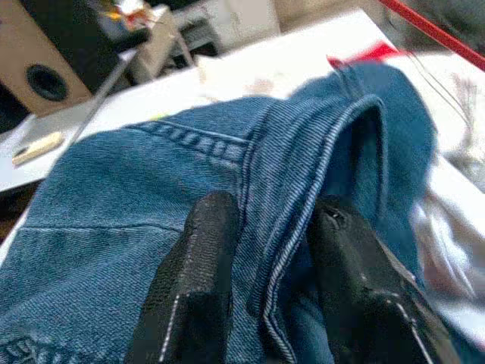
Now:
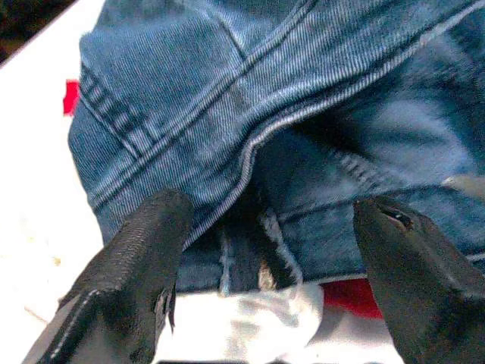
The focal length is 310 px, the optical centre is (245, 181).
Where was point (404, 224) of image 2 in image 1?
on the gripper
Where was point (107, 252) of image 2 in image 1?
on the gripper
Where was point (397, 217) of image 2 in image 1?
on the gripper
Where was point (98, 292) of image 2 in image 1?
on the gripper
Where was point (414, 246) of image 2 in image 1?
on the gripper
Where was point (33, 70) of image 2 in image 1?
out of view
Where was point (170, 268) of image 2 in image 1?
on the gripper
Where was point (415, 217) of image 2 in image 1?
on the gripper
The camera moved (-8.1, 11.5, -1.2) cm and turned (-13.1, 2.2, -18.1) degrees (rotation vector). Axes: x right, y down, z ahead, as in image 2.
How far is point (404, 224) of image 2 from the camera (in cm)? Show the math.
In image 1: it moves with the camera, so can't triangulate
Depth by eye ≈ 7.7 cm
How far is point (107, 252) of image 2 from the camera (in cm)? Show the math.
In image 1: it moves with the camera, so can't triangulate
Depth by eye ≈ 6.5 cm
